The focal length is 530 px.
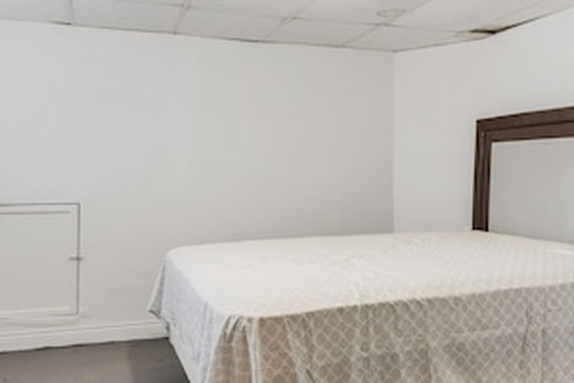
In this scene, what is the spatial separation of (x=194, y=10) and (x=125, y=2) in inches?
17.2

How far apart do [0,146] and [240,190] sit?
1746mm

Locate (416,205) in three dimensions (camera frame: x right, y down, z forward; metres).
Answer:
(1.11, 0.12, 4.59)

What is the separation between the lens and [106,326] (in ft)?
13.0

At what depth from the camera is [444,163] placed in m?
4.37

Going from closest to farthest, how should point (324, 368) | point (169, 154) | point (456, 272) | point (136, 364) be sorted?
point (324, 368)
point (456, 272)
point (136, 364)
point (169, 154)

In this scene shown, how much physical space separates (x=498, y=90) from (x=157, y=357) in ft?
10.2

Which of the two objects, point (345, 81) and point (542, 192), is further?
point (345, 81)

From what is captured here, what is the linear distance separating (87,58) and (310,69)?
1.77 m

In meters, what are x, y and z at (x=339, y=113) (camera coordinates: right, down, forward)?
(0.45, -0.66, 4.57)

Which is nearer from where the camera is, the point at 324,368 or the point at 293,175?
the point at 324,368

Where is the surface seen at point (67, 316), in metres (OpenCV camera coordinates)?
(-1.60, 0.91, 3.86)

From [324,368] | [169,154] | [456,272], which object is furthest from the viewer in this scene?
[169,154]

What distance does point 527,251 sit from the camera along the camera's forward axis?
288 centimetres

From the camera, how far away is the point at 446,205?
435 cm

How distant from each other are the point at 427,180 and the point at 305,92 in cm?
127

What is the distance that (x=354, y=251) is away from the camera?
298cm

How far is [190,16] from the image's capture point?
143 inches

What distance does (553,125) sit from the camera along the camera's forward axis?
3.44 meters

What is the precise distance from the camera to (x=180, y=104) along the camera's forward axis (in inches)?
162

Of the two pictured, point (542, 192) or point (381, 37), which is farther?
point (381, 37)

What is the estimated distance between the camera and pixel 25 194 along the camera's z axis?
377 cm

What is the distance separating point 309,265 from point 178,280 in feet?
2.20
